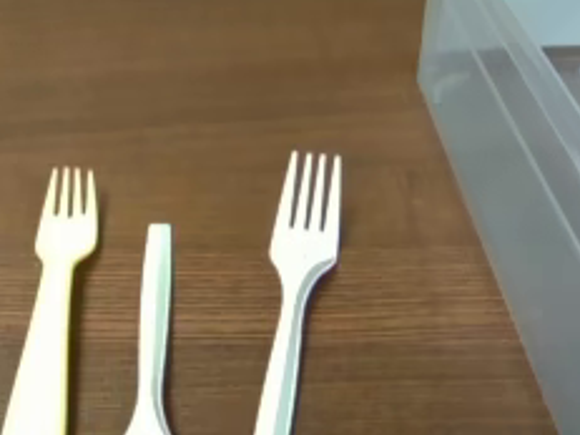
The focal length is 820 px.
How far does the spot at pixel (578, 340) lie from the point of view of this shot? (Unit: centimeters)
about 26.0 centimeters
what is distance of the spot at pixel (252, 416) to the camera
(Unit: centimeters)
about 28.2 centimeters
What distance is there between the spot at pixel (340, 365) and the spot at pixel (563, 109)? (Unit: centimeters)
about 11.6 centimeters
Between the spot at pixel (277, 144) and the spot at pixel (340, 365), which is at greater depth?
the spot at pixel (277, 144)
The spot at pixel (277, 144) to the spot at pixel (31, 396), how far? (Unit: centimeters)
about 17.8 centimeters
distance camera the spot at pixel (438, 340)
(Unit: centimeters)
about 31.3 centimeters
